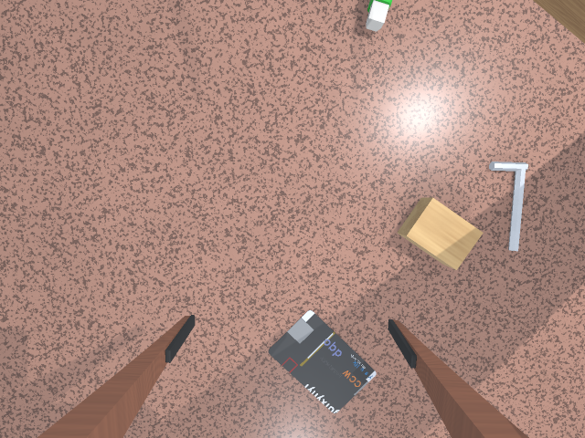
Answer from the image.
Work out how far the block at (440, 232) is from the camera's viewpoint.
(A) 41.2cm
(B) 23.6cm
B
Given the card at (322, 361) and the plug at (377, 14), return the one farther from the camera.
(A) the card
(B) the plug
A
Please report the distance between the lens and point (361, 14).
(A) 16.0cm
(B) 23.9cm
B
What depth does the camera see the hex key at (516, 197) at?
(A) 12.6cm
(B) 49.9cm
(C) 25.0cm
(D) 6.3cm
C
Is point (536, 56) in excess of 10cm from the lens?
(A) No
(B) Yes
B
